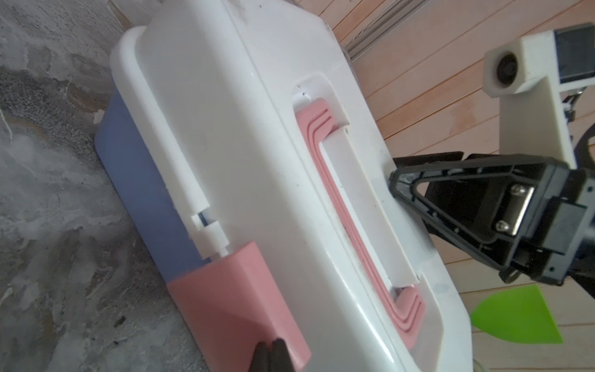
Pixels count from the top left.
**Question:** Can you tell how much farther the camera is from the spot at pixel (428, 78) than from the spot at pixel (186, 77)? Use mm. Leave out the unit.
**Answer:** 609

**Question:** Can you tell how much farther the camera is from the spot at pixel (397, 187) than from the pink latch at (239, 303)? Use mm. Leave out the unit.
**Answer:** 86

**Question:** Can you tell how much farther the camera is from the spot at pixel (382, 35) than from the spot at pixel (366, 169)? Use mm. Leave out the unit.
**Answer:** 618

**Question:** Which is nearer to us in this shot, the spot at pixel (398, 30) or the spot at pixel (29, 107)?
**Answer:** spot at pixel (29, 107)

